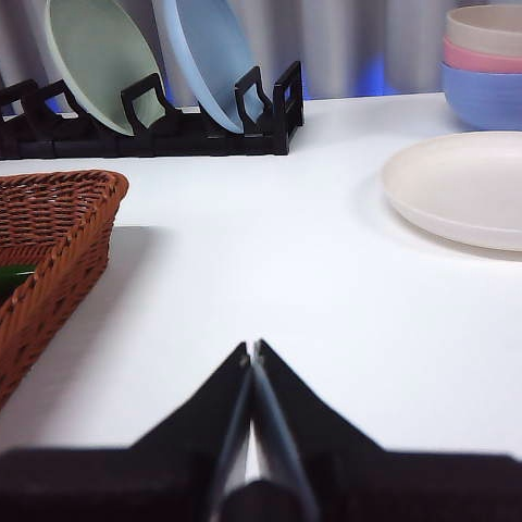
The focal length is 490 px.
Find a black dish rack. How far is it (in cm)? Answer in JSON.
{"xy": [38, 133], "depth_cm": 64.7}
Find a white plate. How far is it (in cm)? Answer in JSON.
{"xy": [504, 190], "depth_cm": 41.3}
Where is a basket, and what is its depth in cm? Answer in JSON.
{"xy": [50, 222], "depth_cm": 40.3}
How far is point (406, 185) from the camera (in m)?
0.434
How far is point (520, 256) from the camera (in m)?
0.341
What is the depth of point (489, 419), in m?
0.233
